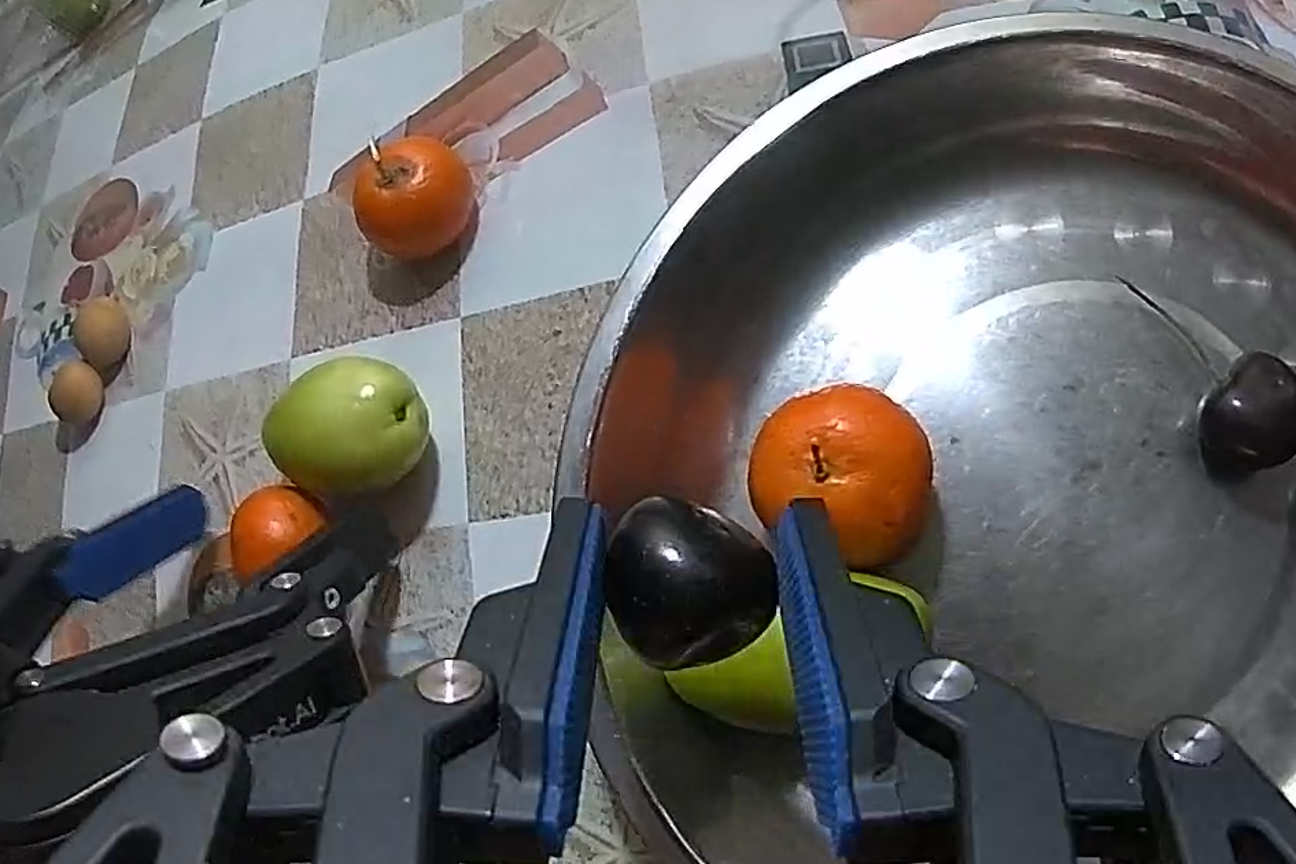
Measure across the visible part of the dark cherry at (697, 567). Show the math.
Actual span ~ 2.4 cm
Opposite edges: (625, 640), (739, 526)
Apparent span = sqrt((739 - 625)**2 + (640 - 526)**2) = 161 px
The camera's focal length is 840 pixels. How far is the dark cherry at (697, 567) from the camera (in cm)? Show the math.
Distance = focal length * actual span / apparent span = 840 * 2.4 / 161 = 12.5 cm
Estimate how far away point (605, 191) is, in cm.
24.7
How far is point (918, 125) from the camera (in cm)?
20.6
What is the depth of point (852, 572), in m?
0.169
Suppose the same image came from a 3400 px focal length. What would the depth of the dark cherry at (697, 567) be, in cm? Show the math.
Distance = focal length * actual span / apparent span = 3400 * 2.4 / 161 = 50.7 cm
